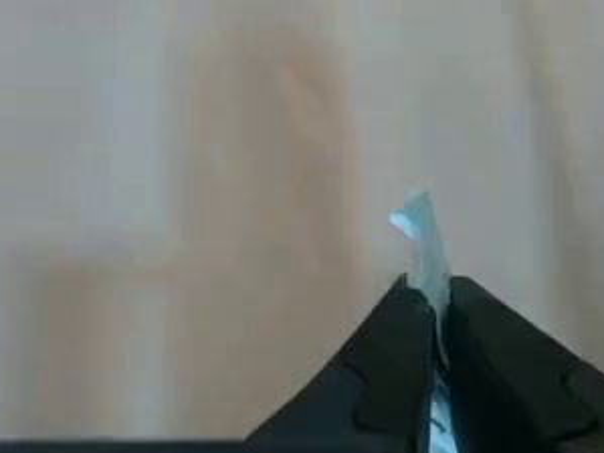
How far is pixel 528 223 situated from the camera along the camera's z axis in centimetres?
14.5

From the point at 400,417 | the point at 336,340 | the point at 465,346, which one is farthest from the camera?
the point at 336,340

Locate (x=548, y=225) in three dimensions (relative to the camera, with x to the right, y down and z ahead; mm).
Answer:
(56, 0, 144)

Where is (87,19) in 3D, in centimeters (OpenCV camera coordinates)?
(-5.2, -5.1, 16.5)

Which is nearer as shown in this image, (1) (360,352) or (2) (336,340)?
(1) (360,352)

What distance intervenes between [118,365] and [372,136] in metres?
0.076

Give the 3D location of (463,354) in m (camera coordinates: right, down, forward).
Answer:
(0.021, 0.017, 0.085)

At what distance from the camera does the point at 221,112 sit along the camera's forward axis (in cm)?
15.7

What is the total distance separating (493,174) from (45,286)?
10.5 centimetres

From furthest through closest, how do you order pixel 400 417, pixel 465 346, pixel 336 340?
pixel 336 340 > pixel 465 346 > pixel 400 417

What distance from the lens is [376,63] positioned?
0.508 ft

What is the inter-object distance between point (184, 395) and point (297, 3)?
0.313 feet

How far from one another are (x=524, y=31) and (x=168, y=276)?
0.102 m

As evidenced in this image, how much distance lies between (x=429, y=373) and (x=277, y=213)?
0.266ft

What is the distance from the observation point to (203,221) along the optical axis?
0.503ft

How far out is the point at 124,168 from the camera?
158mm

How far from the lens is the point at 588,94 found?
148mm

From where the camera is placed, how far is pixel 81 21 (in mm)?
165

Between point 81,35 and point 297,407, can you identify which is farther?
point 81,35

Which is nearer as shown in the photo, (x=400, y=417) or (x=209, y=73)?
(x=400, y=417)

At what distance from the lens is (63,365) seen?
0.152m

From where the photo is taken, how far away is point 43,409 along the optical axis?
0.494 ft

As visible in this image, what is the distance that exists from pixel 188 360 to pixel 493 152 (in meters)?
0.083
